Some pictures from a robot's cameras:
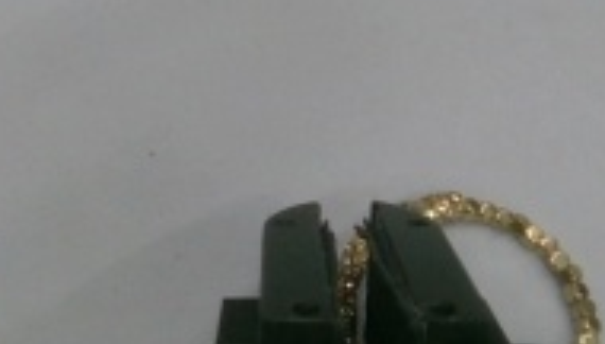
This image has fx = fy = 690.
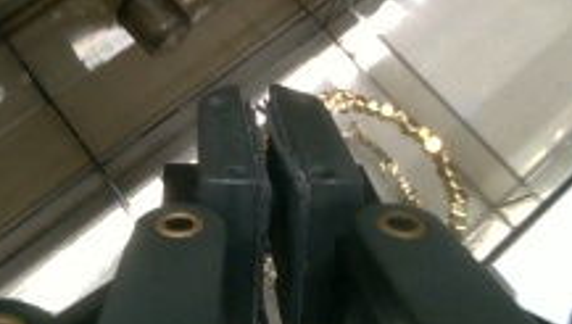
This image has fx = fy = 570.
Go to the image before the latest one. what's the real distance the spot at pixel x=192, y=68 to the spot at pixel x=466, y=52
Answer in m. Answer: approximately 0.05 m
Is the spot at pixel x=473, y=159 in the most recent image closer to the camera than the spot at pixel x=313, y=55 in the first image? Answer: no
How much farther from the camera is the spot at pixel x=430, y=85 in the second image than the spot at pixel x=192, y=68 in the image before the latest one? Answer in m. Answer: 0.03 m
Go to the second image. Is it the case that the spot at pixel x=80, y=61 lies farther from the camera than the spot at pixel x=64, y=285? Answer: no
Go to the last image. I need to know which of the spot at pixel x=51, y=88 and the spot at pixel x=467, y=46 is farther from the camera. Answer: the spot at pixel x=467, y=46
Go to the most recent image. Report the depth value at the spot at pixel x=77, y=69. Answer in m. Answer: approximately 0.11 m
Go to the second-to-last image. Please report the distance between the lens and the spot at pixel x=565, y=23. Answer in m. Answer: approximately 0.14 m
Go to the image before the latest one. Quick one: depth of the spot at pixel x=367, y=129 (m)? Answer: approximately 0.13 m
